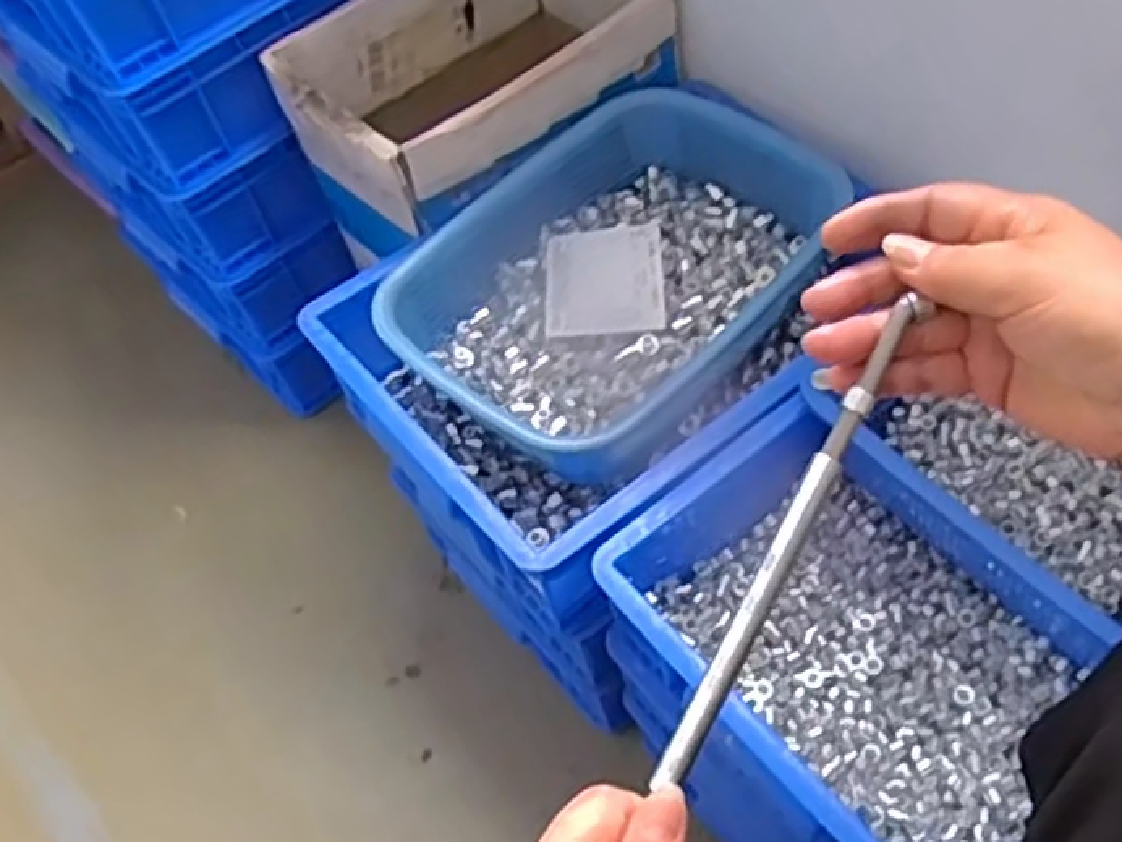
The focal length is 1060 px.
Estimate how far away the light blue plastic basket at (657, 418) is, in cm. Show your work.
Edge pixels: (759, 120), (490, 432)
True span ~ 32.1 cm
Apparent span = sqrt((759 - 490)**2 + (432 - 120)**2) = 412 px
Distance from the camera = focal length * true span / apparent span = 1060 * 32.1 / 412 = 82.6 cm
